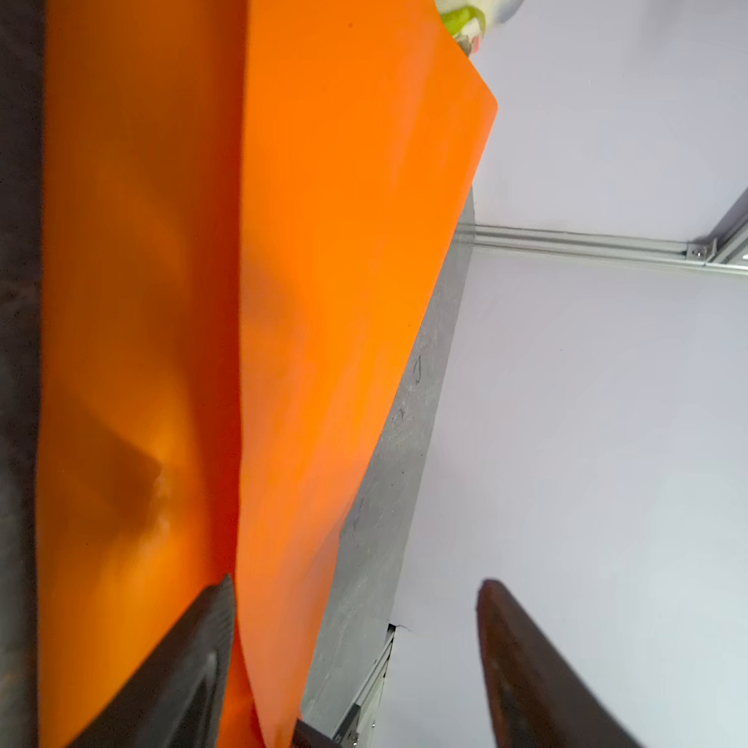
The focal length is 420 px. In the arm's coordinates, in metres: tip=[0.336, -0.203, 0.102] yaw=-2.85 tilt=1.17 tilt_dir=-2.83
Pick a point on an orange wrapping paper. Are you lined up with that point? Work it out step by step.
Orange wrapping paper: pixel (265, 138)
Spot straight below the gripper: (155, 534)
Gap right in the picture ≈ 0.043 m
Gap up in the picture ≈ 0.088 m
Picture right, in the arm's axes = (cos(yaw), sin(yaw)) = (cos(-2.85), sin(-2.85)) = (-0.958, -0.287)
Picture up, in the arm's axes = (-sin(yaw), cos(yaw)) = (0.287, -0.958)
Move = gap right · picture right + gap up · picture up = 0.043 · (-0.958, -0.287) + 0.088 · (0.287, -0.958) = (-0.016, -0.097) m
Target = tip + move = (0.336, -0.203) + (-0.016, -0.097) = (0.320, -0.300) m
Length of the move = √((-0.016)² + (-0.097)²) = 0.098 m
Lined up (within 0.02 m)? 0.098 ≥ 0.02, so no
